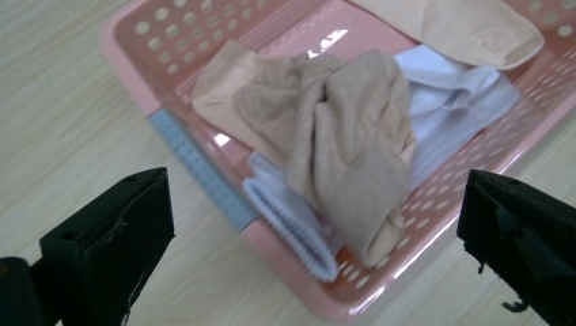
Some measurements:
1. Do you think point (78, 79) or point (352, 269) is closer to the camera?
Point (352, 269).
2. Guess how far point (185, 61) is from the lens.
Approx. 9.2 inches.
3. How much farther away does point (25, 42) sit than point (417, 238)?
Approx. 4.5 inches.
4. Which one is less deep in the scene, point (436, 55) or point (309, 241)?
Point (309, 241).
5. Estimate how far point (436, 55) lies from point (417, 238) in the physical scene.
Approx. 6.8 inches.
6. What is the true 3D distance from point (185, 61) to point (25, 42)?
Approx. 6.3 inches.
